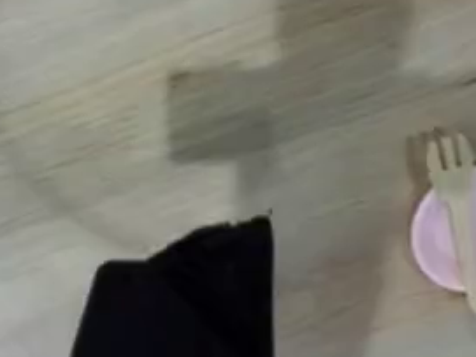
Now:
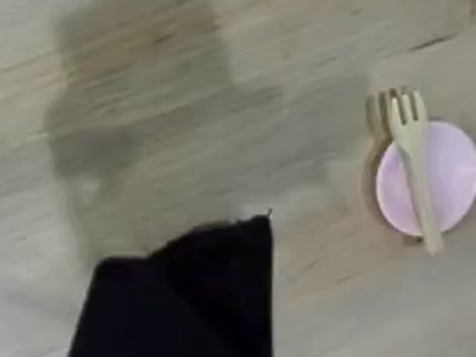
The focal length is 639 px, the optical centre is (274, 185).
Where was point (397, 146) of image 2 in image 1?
[438, 192]
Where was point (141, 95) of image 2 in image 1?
[155, 133]
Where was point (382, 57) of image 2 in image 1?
[425, 93]
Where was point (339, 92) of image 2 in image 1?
[374, 131]
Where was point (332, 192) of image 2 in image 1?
[364, 238]
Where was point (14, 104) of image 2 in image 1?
[30, 140]
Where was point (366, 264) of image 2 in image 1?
[401, 316]
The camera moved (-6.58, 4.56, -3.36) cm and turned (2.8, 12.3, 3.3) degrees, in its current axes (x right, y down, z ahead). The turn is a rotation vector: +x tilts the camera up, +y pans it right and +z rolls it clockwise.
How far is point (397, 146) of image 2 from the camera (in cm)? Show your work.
Same point in image 1: (438, 192)
Lens distortion: small
With the camera's turn undone = (438, 192) rotated by (-2.8, -12.3, -3.3) degrees = (299, 217)
Parallax in x = 299 − 397 = -98 px
Pixels from centre = 299 − 274 = 25 px
Depth = (focal length × move right − pixels from centre × move ahead) / parallax = (639 × (-6.58) − 25 × (-3.36)) / (-98) = (-4204.62 − (-84)) / (-98) = -4120.62 / (-98) = 42.0 cm
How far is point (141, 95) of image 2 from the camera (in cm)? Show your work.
Same point in image 1: (155, 133)
Lens distortion: small
With the camera's turn undone = (155, 133) rotated by (-2.8, -12.3, -3.3) degrees = (3, 174)
Parallax in x = 3 − 141 = -138 px
Pixels from centre = 3 − 274 = -271 px
Depth = (focal length × move right − pixels from centre × move ahead) / parallax = (639 × (-6.58) − (-271) × (-3.36)) / (-138) = (-4204.62 − 910.56) / (-138) = -5115.18 / (-138) = 37.1 cm
